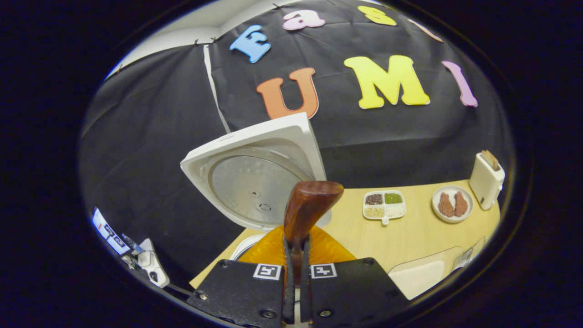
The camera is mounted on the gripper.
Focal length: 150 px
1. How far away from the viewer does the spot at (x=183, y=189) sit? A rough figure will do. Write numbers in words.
Seventy-eight centimetres.
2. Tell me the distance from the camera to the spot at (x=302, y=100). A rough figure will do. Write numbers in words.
Sixty-four centimetres.
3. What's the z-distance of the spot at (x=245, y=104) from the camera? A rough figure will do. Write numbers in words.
Sixty-nine centimetres.
